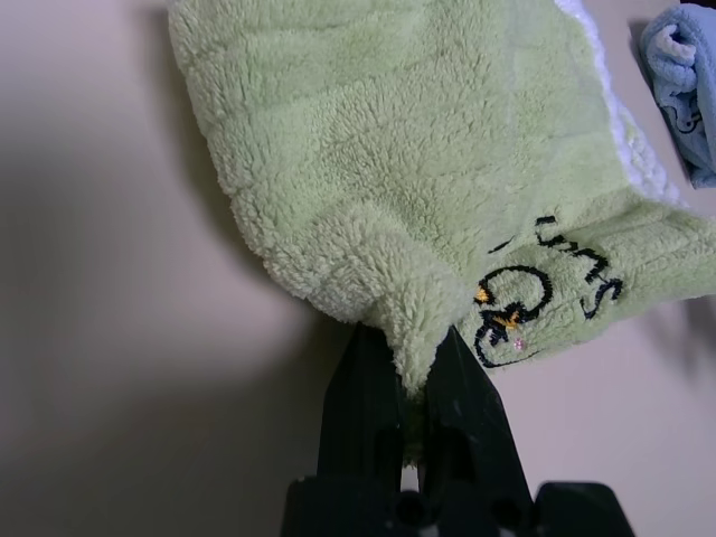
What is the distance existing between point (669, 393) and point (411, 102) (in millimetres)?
239

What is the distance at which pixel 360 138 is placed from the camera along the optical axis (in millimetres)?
103

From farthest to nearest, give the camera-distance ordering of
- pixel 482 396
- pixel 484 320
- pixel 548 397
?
pixel 548 397
pixel 484 320
pixel 482 396

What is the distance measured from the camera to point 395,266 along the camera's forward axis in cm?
9.7

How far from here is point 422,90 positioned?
0.11 meters

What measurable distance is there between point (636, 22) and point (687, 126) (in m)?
0.10

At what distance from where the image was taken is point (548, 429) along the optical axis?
164mm

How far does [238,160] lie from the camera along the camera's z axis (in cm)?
9.3

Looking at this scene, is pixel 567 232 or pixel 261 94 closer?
pixel 261 94

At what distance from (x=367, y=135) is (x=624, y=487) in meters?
0.19

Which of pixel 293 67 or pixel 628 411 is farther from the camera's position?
pixel 628 411

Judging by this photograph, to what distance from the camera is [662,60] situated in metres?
0.34

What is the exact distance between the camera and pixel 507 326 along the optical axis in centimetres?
11.9

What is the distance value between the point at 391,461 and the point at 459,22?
0.10 m

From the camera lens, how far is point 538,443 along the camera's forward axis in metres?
0.16

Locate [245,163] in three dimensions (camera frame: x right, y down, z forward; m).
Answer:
(-0.023, -0.024, 0.094)

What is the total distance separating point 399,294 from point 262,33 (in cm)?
6.3

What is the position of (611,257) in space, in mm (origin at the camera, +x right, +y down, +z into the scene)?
(74, -5, 127)

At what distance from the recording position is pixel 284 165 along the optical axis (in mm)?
97

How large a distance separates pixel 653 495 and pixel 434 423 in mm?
198

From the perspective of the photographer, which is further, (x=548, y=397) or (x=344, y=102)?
(x=548, y=397)

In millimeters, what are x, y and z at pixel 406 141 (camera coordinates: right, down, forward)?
(12, -32, 105)

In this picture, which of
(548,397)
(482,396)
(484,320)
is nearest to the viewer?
(482,396)
